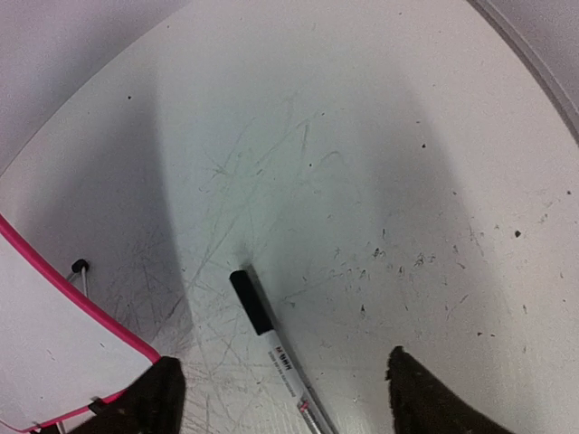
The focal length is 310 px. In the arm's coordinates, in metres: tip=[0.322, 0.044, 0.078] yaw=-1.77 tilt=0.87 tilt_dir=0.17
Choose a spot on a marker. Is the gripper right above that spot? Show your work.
Marker: pixel (317, 422)
Where the gripper would land: (343, 351)
Error right in the image ≈ -0.016 m
Error up in the image ≈ -0.045 m
Image right, in the arm's axes = (cos(yaw), sin(yaw)) = (cos(-1.77), sin(-1.77)) = (-0.198, -0.980)
Image up, in the arm's axes = (-sin(yaw), cos(yaw)) = (0.980, -0.198)
Move = error right * image right + error up * image up = -0.016 * (-0.198, -0.980) + (-0.045) * (0.980, -0.198) = (-0.041, 0.025) m
Target = tip + move = (0.322, 0.044) + (-0.041, 0.025) = (0.281, 0.069) m
Distance to move = sqrt((-0.041)^2 + 0.025^2) = 0.048 m
Lined up (within 0.02 m)? 0.048 >= 0.02, so no
